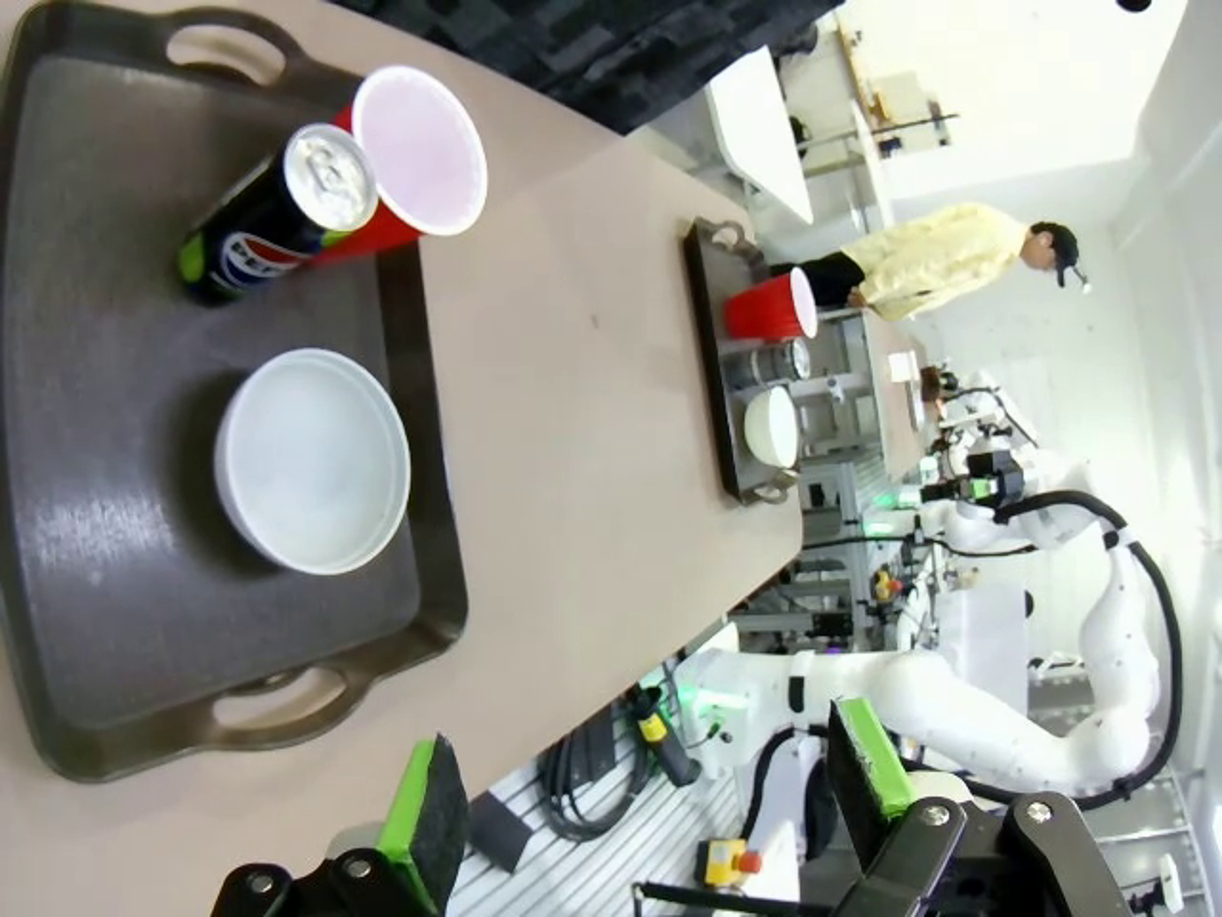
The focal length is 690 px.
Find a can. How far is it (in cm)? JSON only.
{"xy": [312, 191], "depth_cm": 26.8}
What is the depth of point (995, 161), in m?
3.51
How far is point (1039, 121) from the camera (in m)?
3.27
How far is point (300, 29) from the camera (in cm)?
39.4
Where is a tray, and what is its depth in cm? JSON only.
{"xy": [146, 616], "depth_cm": 29.2}
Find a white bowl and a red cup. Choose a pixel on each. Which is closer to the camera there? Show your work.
White bowl: at (312, 444), depth ~ 37.2 cm
Red cup: at (778, 310), depth ~ 94.4 cm
Compare the depths: 37.2 < 94.4
Closer: white bowl
